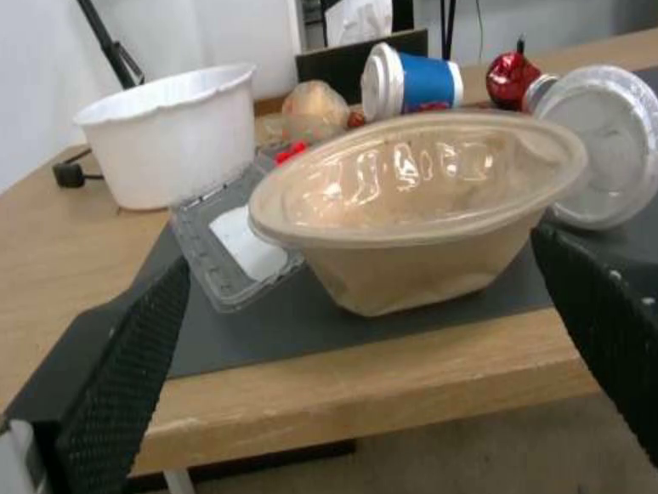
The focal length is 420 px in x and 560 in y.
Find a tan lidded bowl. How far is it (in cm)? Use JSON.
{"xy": [416, 207], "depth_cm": 32.6}
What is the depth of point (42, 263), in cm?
45.4
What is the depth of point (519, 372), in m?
0.229
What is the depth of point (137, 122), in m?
0.439
